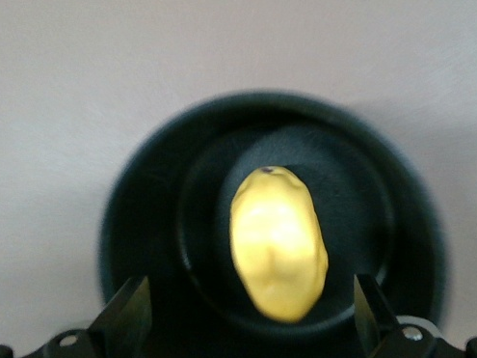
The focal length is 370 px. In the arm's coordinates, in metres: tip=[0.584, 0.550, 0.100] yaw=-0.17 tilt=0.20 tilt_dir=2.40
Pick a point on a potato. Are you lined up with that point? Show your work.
Potato: pixel (277, 243)
Spot straight below the gripper: (266, 260)
Offset right in the image ≈ 0.006 m
Offset up in the image ≈ 0.009 m
Image right, in the arm's axes = (cos(yaw), sin(yaw)) = (cos(-0.17), sin(-0.17)) = (0.986, -0.169)
Image up, in the arm's axes = (-sin(yaw), cos(yaw)) = (0.169, 0.986)
Move = offset right × image right + offset up × image up = 0.006 × (0.986, -0.169) + 0.009 × (0.169, 0.986) = (0.007, 0.008) m
Target = tip + move = (0.584, 0.550) + (0.007, 0.008) = (0.591, 0.558) m
Length of the move = √(0.007² + 0.008²) = 0.011 m
Lined up (within 0.02 m)? 0.011 < 0.02, so yes
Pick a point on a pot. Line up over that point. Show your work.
Pot: pixel (140, 205)
Spot straight below the gripper: (266, 260)
Offset right in the image ≈ -0.071 m
Offset up in the image ≈ 0.029 m
Image right, in the arm's axes = (cos(yaw), sin(yaw)) = (cos(-0.17), sin(-0.17)) = (0.986, -0.169)
Image up, in the arm's axes = (-sin(yaw), cos(yaw)) = (0.169, 0.986)
Move = offset right × image right + offset up × image up = -0.071 × (0.986, -0.169) + 0.029 × (0.169, 0.986) = (-0.065, 0.041) m
Target = tip + move = (0.584, 0.550) + (-0.065, 0.041) = (0.519, 0.591) m
Length of the move = √((-0.065)² + 0.041²) = 0.077 m
Already lined up (within 0.02 m)? 0.077 ≥ 0.02, so no
